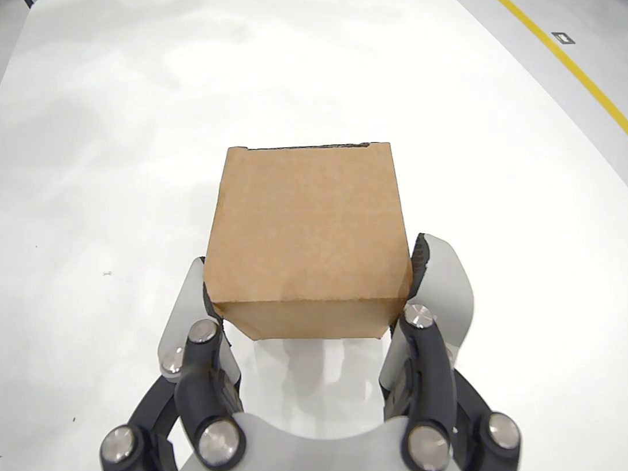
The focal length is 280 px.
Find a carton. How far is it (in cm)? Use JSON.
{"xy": [306, 233], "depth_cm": 11.1}
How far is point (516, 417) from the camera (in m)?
0.169
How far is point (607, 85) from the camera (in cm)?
137.6
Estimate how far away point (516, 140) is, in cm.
26.7
